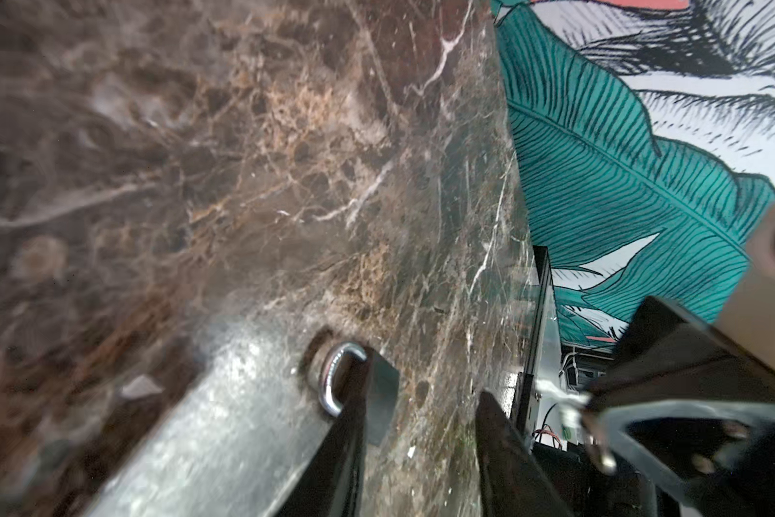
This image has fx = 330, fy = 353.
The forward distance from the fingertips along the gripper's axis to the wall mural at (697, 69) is 31.0 cm.
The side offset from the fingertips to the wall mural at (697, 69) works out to 30.0 cm to the right.
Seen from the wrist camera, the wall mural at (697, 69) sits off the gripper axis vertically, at 6.8 cm up.
